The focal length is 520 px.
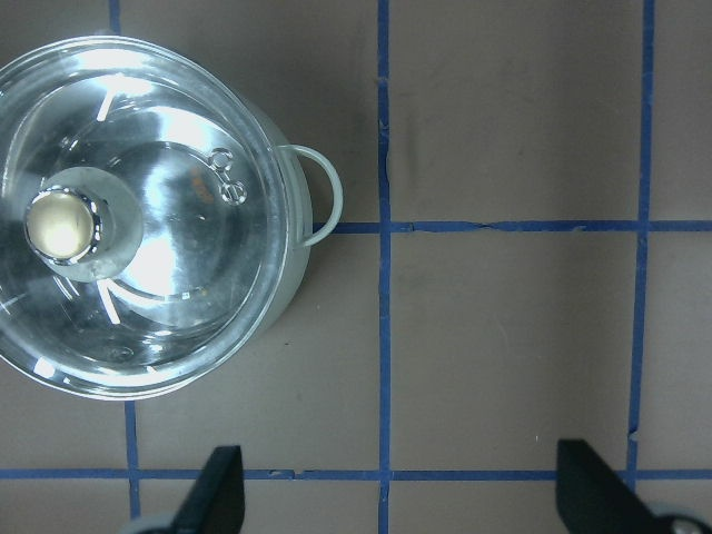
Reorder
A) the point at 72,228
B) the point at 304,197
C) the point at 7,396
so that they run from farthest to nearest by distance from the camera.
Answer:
the point at 7,396
the point at 304,197
the point at 72,228

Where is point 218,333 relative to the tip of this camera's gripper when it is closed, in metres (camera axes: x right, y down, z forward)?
(-0.111, -0.011, 0.207)

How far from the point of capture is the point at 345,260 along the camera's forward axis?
47.8 cm

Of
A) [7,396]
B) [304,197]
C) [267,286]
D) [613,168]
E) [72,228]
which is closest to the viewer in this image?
[72,228]

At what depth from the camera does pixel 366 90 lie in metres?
0.46

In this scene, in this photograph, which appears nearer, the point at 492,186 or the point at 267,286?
the point at 267,286

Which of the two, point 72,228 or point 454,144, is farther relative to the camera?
point 454,144

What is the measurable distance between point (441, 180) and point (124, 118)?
0.884 feet

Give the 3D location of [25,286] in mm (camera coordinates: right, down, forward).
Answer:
(-241, 14, 374)

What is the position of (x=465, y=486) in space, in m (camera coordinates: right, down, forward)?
(0.102, 0.210, 0.494)

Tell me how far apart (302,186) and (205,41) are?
18.7cm

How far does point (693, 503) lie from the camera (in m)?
0.49

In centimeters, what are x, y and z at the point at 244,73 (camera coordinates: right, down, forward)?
(-10.2, -17.3, 46.4)

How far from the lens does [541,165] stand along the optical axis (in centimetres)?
46.6

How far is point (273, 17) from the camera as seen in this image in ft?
1.51

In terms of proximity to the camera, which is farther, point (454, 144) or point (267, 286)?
point (454, 144)

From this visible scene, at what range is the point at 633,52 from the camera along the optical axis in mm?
455

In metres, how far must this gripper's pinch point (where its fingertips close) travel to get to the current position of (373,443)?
0.35

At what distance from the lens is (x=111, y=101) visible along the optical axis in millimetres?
384

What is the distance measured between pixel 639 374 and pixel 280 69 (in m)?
0.43

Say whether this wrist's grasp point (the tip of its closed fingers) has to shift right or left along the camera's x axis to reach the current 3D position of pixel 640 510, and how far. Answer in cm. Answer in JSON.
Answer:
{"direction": "right", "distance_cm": 4.9}

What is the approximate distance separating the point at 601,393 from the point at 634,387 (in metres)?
0.03

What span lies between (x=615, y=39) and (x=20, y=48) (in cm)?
53.5

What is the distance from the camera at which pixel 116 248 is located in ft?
1.00

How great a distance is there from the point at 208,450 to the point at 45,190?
0.995 feet

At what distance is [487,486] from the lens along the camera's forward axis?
494 mm

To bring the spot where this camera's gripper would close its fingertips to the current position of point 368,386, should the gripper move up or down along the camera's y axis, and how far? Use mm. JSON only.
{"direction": "down", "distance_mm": 55}
